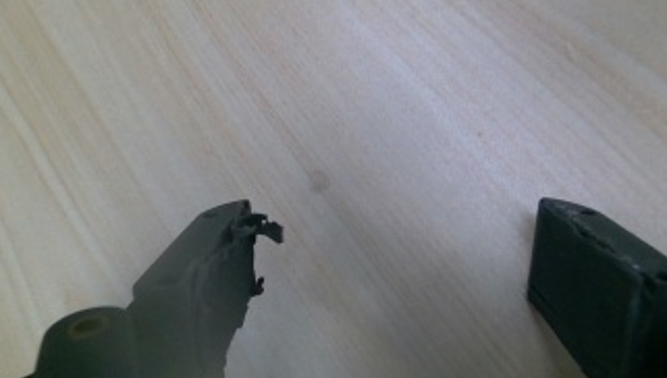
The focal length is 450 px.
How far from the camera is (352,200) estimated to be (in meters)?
0.120

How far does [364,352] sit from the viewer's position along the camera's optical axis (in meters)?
0.111

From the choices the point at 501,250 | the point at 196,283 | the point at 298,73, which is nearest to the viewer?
the point at 196,283

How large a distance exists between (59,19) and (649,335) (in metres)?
0.192

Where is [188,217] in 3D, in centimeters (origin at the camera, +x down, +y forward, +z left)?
(0.8, 13.2, 4.2)

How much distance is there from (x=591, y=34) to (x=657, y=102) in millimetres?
24

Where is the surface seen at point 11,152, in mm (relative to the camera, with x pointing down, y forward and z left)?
(-12, 156, 108)

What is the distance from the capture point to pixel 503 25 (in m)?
0.119

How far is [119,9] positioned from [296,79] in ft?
0.238

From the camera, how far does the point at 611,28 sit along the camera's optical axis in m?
0.111

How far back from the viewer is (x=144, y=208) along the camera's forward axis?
13.7cm

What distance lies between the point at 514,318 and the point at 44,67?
169 millimetres

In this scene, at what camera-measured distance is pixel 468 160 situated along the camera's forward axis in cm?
11.4

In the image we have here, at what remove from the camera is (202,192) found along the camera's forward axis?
133 millimetres

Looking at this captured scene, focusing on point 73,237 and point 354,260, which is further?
point 73,237

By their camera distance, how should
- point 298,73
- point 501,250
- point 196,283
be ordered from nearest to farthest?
1. point 196,283
2. point 501,250
3. point 298,73

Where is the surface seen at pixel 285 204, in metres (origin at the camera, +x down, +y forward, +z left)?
(0.004, 0.125, 0.013)

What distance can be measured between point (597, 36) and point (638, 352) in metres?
0.082

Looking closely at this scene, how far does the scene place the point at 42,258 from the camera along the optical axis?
0.143 m

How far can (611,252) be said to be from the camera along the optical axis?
0.068 meters

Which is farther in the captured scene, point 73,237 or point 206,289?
point 73,237

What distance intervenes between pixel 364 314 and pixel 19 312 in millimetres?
108
